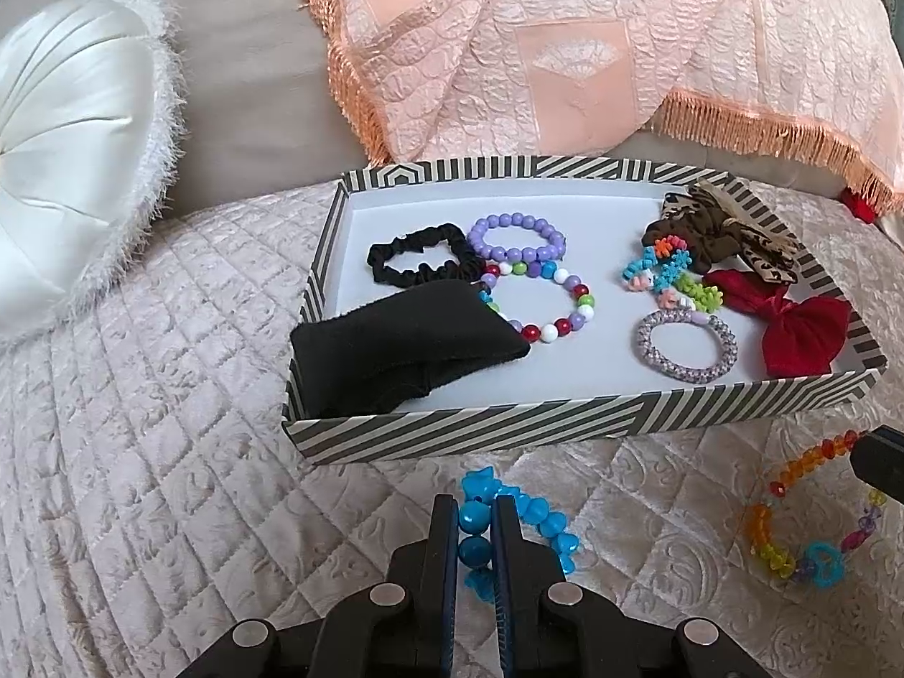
Input: In terms of the image's left and right, which way does the black pouch go to reach the red bow?
Output: right
Input: Does the black pouch exceed the width that fits between gripper fingers opened to 2 cm?
Output: yep
Input: In the picture, would the striped tray @ column 547, row 423 be moved right or left to get to the red bow?
Output: right
